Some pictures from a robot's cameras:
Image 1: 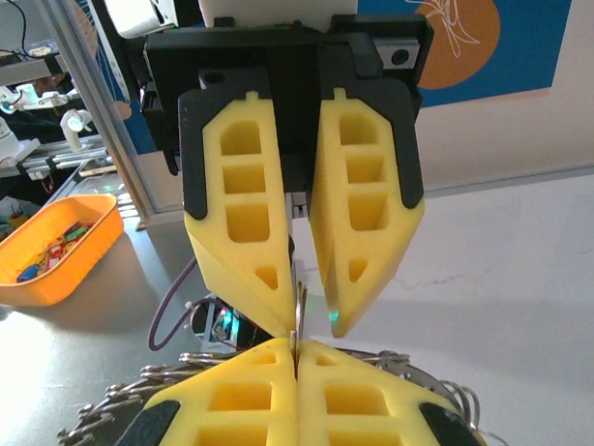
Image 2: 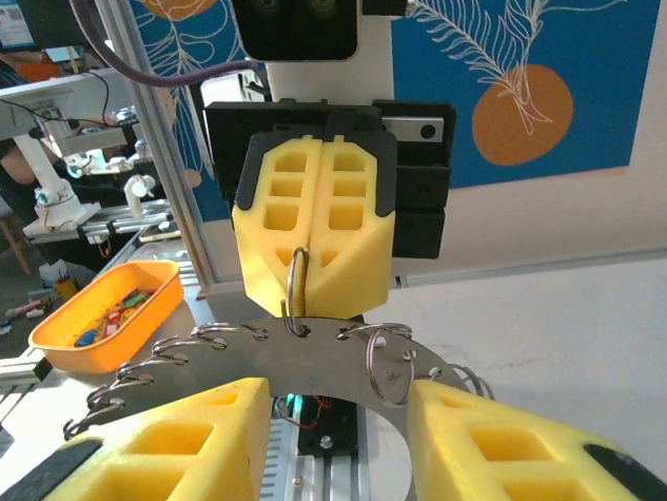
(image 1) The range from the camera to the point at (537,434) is 35.4 centimeters.
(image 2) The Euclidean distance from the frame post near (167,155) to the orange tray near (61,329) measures 34.0 centimeters.
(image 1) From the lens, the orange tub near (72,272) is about 60.0 centimeters away.
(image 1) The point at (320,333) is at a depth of 48.4 centimeters.
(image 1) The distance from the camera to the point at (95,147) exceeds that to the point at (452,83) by 42.1 centimeters.
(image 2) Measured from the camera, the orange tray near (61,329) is 68.4 centimeters away.
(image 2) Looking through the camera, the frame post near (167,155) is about 69.6 centimeters away.
